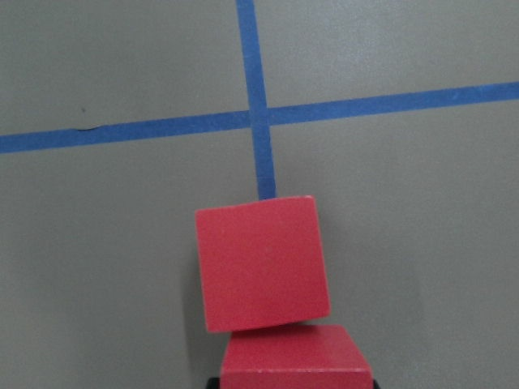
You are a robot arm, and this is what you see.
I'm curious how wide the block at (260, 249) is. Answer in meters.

0.050

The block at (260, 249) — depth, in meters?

0.153

